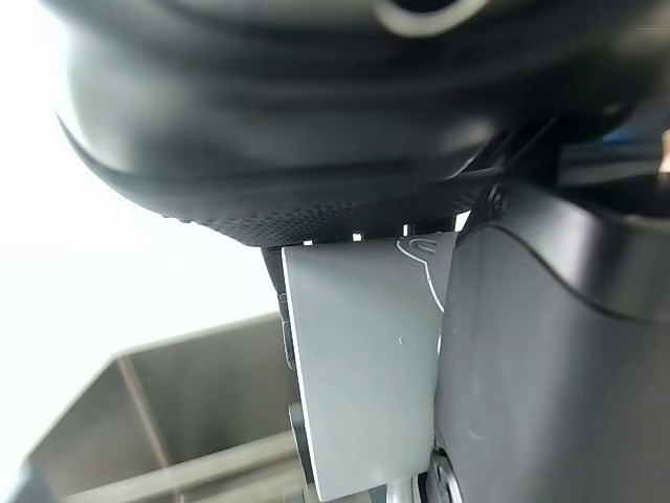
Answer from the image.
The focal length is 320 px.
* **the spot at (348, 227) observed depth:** 7.9 centimetres
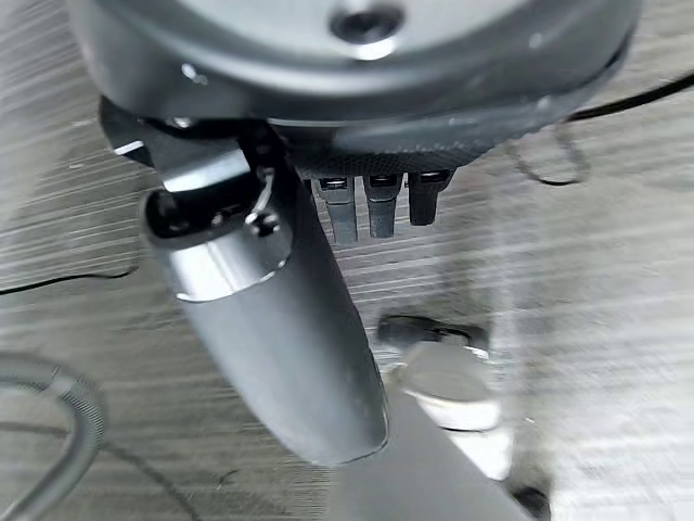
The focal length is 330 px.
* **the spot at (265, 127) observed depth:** 6.0 centimetres
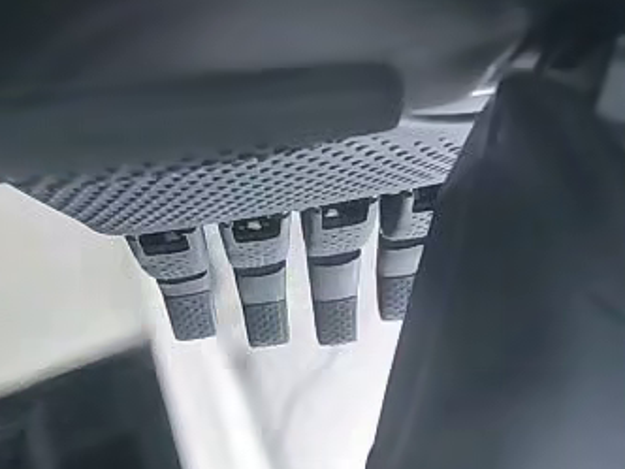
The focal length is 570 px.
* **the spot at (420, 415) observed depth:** 6.9 centimetres
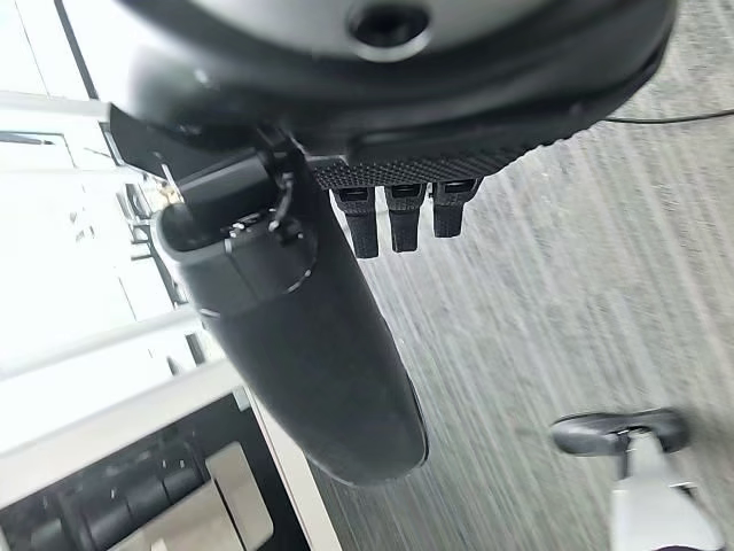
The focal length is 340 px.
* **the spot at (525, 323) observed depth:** 69.8 centimetres
